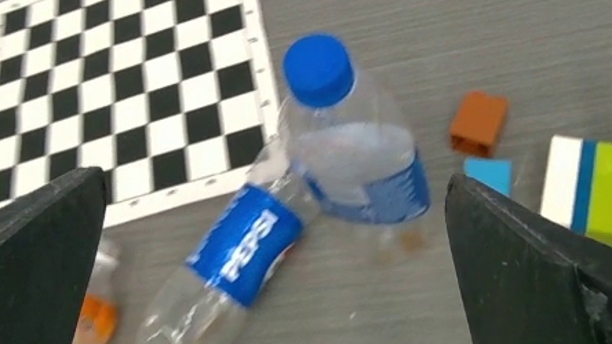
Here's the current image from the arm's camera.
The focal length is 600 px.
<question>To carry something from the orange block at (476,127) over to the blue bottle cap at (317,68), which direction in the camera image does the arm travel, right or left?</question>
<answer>Left.</answer>
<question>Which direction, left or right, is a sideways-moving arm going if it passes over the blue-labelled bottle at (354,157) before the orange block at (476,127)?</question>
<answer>Right.</answer>
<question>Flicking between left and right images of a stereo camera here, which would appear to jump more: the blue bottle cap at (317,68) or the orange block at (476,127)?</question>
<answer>The blue bottle cap.</answer>
